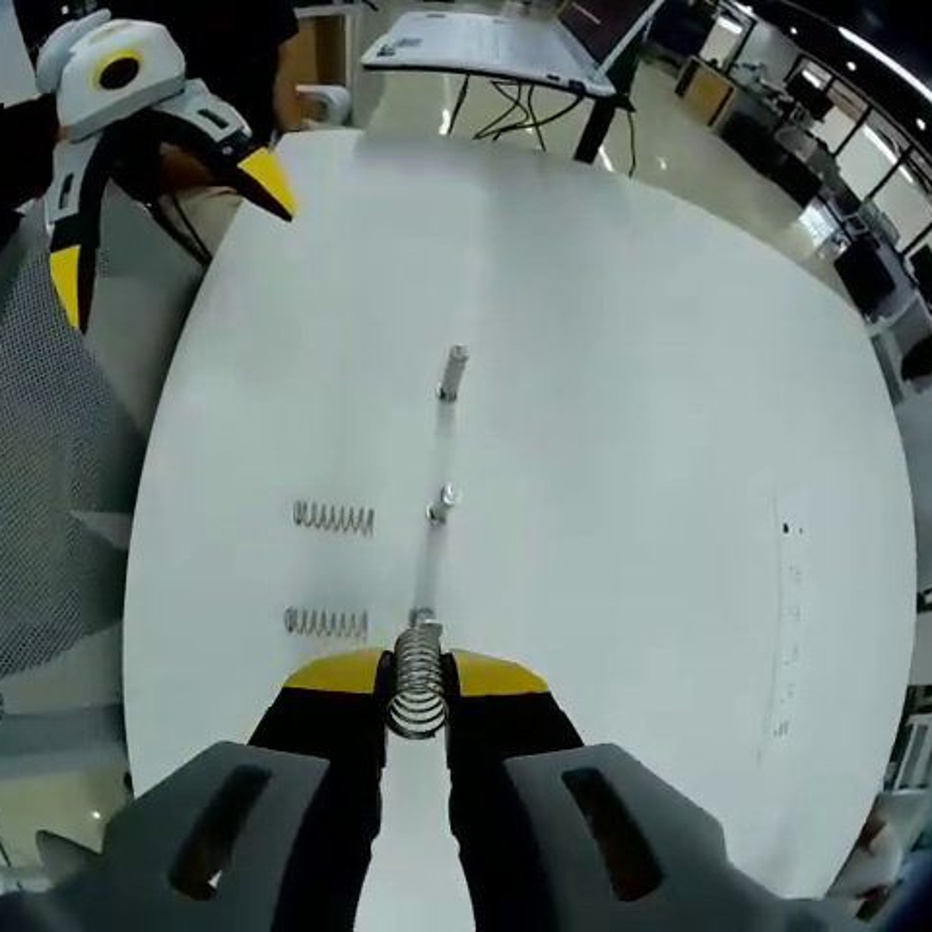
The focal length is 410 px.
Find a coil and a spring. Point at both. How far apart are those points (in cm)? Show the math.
Coil: pixel (307, 622), depth ≈ 24.5 cm
Spring: pixel (338, 519), depth ≈ 26.5 cm
Gap across the image ≈ 6.8 cm
Depth gap = 26.5 - 24.5 = 2.0 cm
Straight-line distance = sqrt(gap across the image^2 + depth gap^2) = sqrt(6.8^2 + 2.0^2) = 7.1 cm
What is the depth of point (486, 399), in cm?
29.4
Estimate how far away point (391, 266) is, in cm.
32.5
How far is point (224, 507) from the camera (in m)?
0.262
